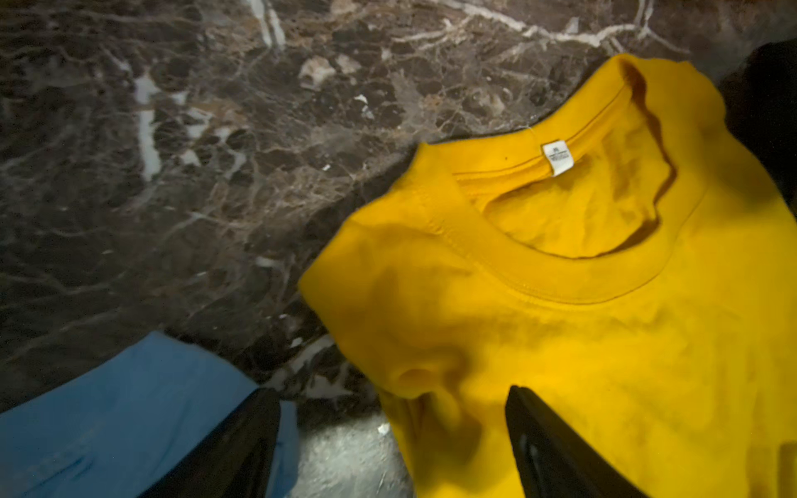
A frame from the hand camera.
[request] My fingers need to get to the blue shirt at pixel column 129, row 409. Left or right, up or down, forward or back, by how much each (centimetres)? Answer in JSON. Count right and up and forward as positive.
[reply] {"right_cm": -8.9, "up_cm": -0.2, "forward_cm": -0.2}
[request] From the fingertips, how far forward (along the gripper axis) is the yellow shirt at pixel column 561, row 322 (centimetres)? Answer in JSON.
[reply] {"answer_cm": 3.9}
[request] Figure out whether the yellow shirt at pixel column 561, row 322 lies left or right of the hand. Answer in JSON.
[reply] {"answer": "right"}
